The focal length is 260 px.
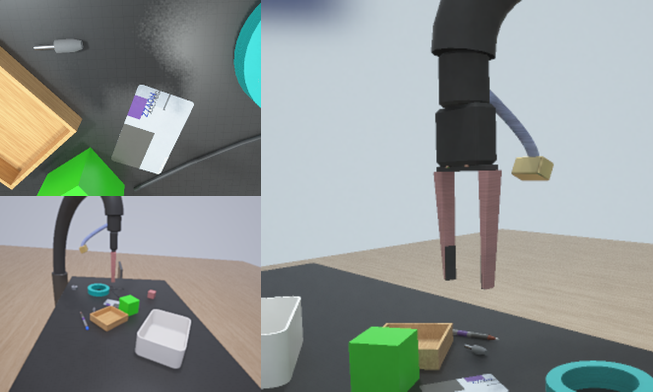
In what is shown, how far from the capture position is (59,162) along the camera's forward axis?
0.266 meters

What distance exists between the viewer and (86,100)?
24.0cm

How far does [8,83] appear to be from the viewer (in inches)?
9.20

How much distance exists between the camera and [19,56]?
0.228 meters
